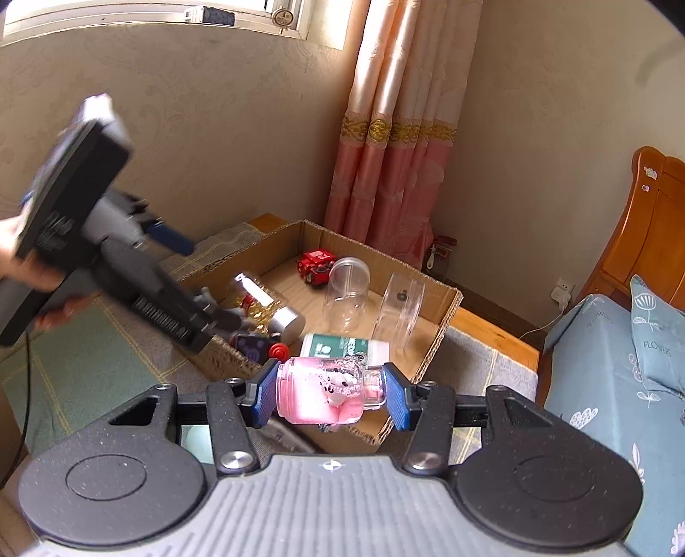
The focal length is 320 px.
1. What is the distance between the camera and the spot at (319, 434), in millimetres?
About 239 millimetres from the camera.
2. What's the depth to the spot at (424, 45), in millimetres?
Roughly 523 millimetres.
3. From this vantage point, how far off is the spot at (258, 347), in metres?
It's about 0.282 metres away.
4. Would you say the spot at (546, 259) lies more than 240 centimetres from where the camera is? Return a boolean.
False
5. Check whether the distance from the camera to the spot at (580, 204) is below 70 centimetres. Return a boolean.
False
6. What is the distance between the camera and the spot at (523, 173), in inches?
39.6 inches or so.
